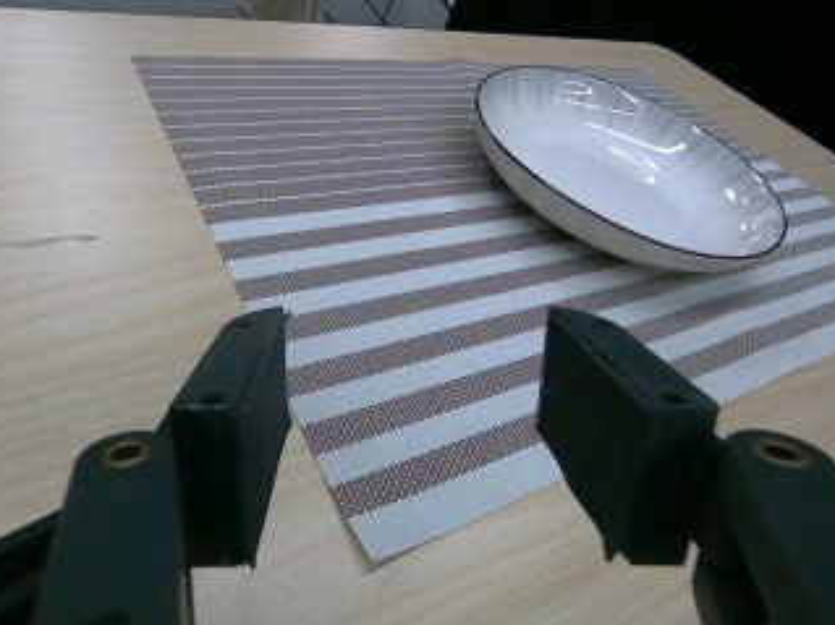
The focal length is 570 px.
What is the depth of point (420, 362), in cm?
21.7
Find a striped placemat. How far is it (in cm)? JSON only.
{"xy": [378, 236], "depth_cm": 26.2}
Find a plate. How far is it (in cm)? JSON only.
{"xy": [608, 163], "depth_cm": 36.6}
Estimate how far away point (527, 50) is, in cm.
48.5
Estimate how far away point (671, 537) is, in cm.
7.6
